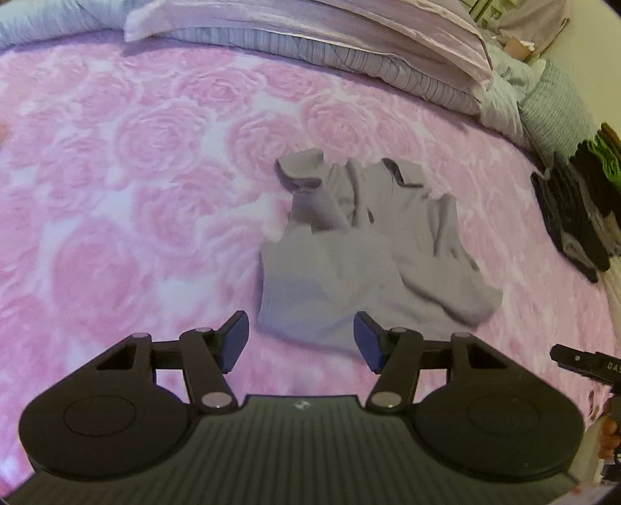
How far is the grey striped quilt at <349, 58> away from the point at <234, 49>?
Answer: around 218 mm
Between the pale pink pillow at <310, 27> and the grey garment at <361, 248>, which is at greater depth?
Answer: the pale pink pillow
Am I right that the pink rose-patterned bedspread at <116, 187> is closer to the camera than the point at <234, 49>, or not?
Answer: yes
